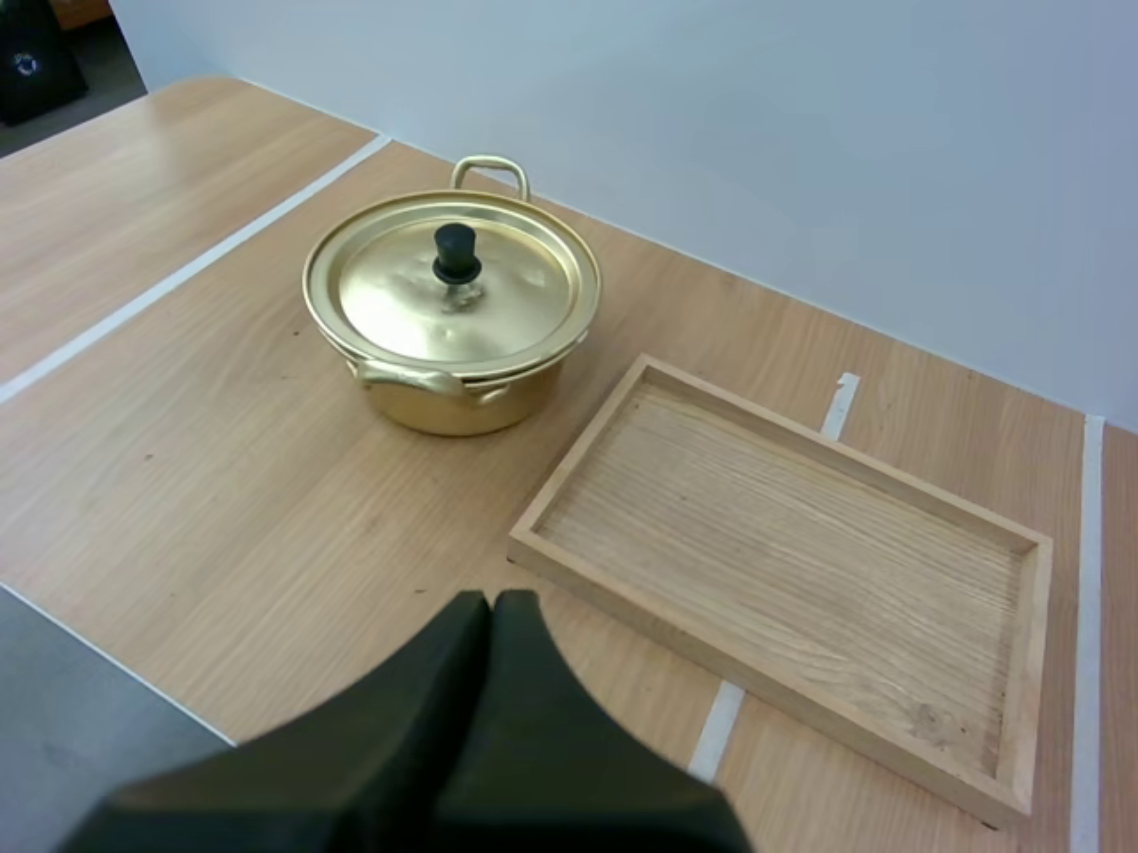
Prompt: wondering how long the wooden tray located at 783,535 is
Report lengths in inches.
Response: 10 in

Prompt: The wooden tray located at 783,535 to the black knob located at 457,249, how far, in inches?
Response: 9 in

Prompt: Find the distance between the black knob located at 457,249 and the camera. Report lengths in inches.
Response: 15 in

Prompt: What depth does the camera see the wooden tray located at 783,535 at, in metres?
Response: 0.39 m

